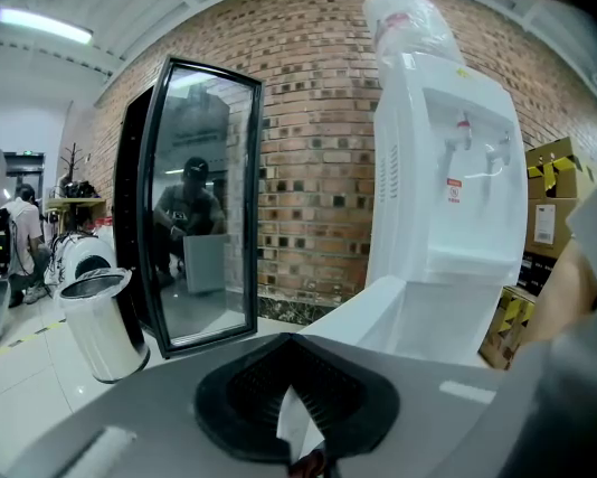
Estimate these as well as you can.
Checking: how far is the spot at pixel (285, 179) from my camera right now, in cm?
Roughly 69.8 centimetres
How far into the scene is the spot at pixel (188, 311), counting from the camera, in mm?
Roughly 480 millimetres
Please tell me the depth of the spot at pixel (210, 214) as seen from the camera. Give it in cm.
Roughly 50.9 centimetres
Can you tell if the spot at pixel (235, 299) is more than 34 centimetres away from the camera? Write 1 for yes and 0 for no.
1
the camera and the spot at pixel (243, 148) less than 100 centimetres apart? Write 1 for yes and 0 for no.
1
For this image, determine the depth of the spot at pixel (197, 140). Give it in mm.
Roughly 443 millimetres
